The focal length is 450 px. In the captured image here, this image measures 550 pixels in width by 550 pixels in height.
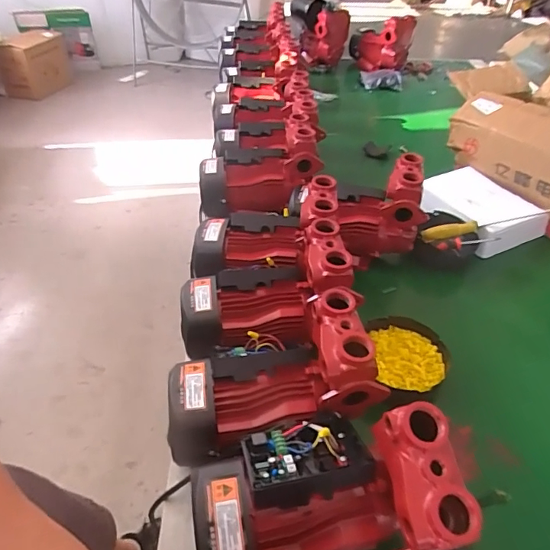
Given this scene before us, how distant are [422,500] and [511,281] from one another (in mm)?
636

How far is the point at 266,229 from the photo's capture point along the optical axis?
2.531 ft

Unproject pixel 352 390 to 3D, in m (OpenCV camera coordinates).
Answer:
(0.084, 0.126, 0.493)

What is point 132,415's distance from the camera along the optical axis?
1.443 metres

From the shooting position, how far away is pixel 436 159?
1.308m

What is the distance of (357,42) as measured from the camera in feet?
5.154

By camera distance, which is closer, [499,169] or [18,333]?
[499,169]

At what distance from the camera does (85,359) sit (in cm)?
159.4

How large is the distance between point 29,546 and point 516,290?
34.52 inches

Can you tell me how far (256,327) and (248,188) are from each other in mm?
377

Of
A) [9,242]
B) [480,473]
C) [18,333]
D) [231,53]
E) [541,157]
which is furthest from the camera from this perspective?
[9,242]

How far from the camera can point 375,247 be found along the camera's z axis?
851 millimetres

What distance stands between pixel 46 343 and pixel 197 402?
1347 mm

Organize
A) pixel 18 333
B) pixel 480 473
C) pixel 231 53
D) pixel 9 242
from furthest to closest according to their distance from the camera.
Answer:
1. pixel 9 242
2. pixel 18 333
3. pixel 231 53
4. pixel 480 473

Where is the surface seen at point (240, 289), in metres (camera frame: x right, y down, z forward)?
(-0.051, 0.022, 0.671)

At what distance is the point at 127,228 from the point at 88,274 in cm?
31.5

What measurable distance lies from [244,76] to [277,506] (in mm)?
1107

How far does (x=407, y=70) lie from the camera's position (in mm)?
1625

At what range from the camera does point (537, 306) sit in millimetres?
855

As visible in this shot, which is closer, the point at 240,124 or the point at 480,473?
the point at 480,473

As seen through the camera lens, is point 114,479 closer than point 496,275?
No

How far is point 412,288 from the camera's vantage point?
87.3 cm

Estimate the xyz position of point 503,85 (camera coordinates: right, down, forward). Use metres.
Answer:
(0.523, -0.433, 1.038)
